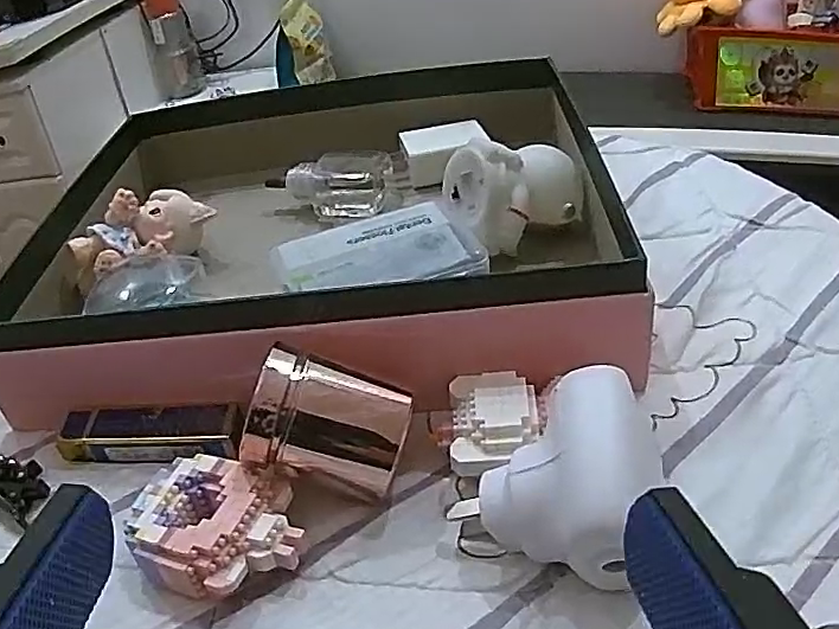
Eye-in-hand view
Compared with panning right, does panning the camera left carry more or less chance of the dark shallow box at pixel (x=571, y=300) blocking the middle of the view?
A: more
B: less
B
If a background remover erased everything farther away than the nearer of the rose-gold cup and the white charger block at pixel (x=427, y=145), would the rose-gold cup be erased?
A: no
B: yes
A
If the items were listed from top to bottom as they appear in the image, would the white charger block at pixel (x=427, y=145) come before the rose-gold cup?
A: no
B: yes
B
